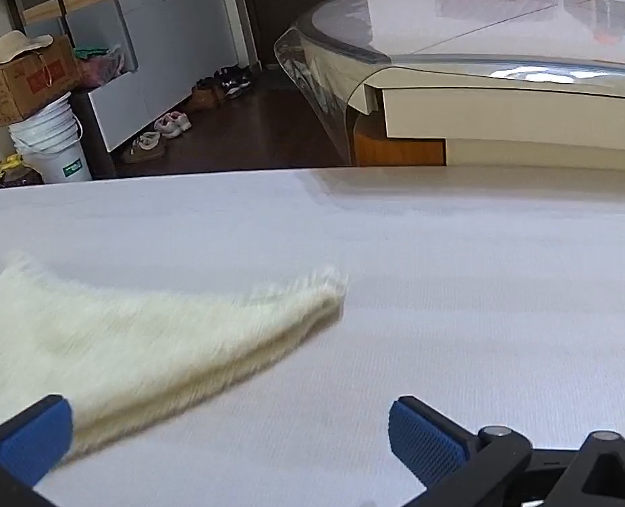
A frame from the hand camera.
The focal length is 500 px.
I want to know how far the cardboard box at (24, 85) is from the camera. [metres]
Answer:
1.712
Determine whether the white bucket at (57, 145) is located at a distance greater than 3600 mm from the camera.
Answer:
No
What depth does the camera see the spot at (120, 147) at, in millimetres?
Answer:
2341
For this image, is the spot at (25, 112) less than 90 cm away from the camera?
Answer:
No
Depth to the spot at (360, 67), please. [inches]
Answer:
14.7
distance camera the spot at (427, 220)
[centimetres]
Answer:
33.2
